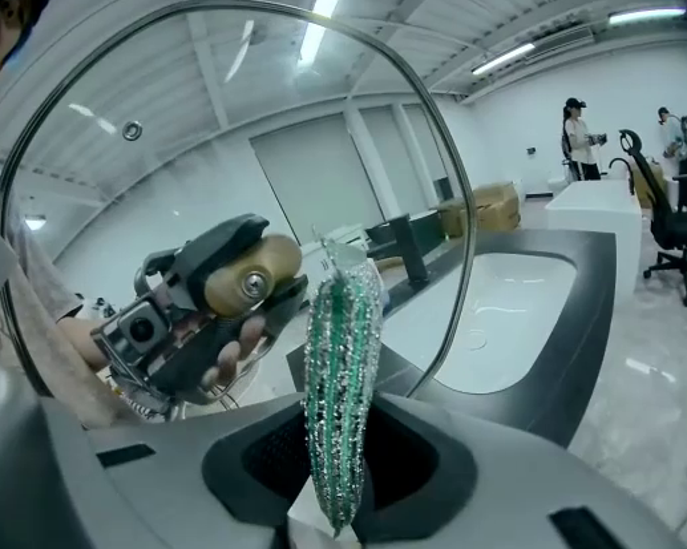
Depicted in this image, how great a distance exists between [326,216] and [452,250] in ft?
8.723

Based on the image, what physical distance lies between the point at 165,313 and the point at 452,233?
3.543 meters

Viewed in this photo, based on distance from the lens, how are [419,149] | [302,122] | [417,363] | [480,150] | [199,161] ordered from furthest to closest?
[480,150] > [419,149] > [302,122] > [199,161] > [417,363]

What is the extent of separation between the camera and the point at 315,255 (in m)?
2.513

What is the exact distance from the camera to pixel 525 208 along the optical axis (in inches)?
120.92

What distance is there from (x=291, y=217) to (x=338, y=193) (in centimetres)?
83.8

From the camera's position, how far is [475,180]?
12.862ft

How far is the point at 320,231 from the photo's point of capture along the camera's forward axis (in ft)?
10.063

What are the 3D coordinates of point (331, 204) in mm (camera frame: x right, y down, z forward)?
(-188, -1109, 3084)

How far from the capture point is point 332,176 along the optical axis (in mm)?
3037

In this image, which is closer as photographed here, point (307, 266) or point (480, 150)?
point (307, 266)

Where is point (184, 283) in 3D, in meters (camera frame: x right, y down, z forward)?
(-0.124, 0.005, 0.132)

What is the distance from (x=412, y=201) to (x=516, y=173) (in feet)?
9.266

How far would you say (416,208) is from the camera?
3633 millimetres

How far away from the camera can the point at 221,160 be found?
236.3cm

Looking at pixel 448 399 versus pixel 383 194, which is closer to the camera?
pixel 448 399

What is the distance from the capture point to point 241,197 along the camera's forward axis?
253.6 cm

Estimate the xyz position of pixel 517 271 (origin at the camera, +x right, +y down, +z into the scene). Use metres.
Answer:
(0.442, -0.016, 0.415)

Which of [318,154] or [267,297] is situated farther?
[318,154]

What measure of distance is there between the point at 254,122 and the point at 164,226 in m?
1.925

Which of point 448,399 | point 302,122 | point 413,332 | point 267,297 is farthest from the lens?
point 302,122

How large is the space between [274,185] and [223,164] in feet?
2.536

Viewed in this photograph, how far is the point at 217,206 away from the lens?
7.967ft
